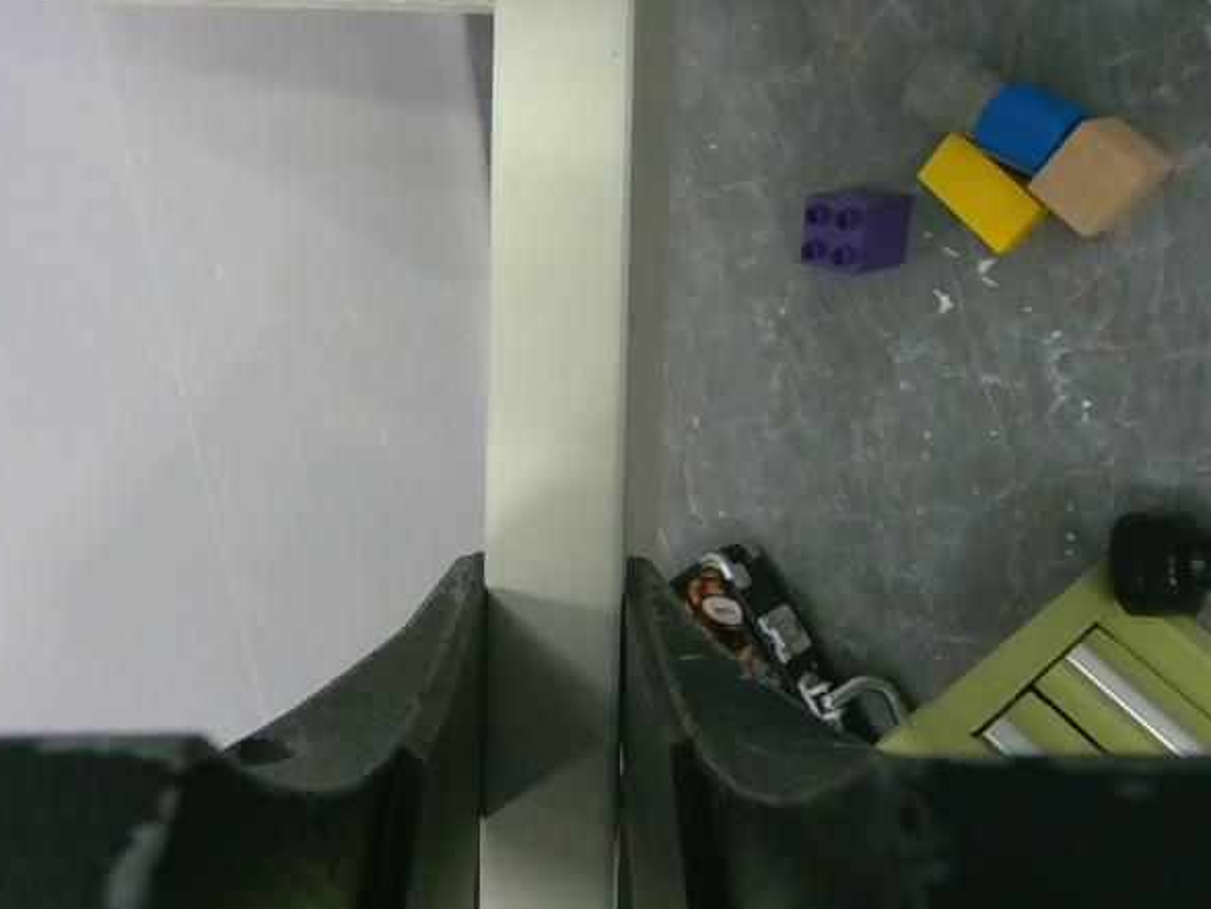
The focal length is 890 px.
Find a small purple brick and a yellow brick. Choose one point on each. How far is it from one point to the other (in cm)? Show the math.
Small purple brick: at (853, 219), depth ≈ 38.5 cm
Yellow brick: at (962, 174), depth ≈ 36.9 cm
Offset across the image ≈ 4.3 cm
Depth offset = 38.5 - 36.9 = 1.6 cm
Total distance = √(offset across the image² + depth offset²) = √(4.3² + 1.6²) = 4.6 cm
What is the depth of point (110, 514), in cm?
55.9
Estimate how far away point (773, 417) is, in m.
0.502
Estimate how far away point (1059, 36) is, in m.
0.340
